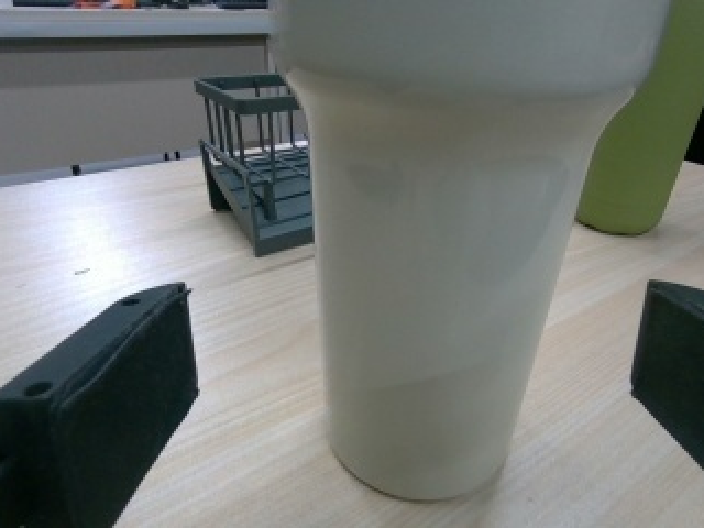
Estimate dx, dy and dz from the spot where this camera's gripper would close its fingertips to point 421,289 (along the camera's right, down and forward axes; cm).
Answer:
(0.2, -0.1, 0.9)

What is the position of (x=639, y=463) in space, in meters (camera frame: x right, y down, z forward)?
(0.114, 0.079, 0.183)

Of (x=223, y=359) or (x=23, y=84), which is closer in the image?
(x=223, y=359)

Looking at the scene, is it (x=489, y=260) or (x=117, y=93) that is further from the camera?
(x=117, y=93)

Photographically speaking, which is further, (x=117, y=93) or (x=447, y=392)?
(x=117, y=93)

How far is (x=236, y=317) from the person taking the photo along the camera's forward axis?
27.2cm

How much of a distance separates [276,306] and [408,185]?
0.609 ft

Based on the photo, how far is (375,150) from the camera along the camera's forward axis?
0.108m

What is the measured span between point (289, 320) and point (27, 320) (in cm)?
14.3

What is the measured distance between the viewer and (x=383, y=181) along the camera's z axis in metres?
0.112

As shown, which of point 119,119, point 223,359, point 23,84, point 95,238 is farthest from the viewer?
point 119,119

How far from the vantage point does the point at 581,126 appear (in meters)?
0.104

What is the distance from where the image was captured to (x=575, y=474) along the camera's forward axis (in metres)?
0.179

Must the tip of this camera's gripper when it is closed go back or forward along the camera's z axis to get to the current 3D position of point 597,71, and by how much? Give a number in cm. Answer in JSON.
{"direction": "back", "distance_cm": 1.9}

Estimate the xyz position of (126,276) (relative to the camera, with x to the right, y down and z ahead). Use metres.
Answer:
(-0.144, 0.008, 0.312)

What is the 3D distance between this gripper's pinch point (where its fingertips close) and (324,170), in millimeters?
40

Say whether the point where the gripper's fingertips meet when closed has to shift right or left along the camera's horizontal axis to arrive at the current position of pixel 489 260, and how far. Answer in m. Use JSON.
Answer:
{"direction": "right", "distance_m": 0.019}

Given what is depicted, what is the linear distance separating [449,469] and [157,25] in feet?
5.074

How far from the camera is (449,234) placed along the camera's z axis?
113mm

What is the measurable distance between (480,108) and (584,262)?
0.274m

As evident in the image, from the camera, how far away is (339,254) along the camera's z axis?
130 mm

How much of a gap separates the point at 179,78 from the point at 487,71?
1608 mm

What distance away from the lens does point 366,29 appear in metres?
0.092

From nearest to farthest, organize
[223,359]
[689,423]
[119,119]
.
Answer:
[689,423], [223,359], [119,119]

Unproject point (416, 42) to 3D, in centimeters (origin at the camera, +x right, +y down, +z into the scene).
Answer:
(1.2, -4.2, 9.0)

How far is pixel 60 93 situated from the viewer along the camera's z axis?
4.465 feet

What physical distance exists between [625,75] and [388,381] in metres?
0.099
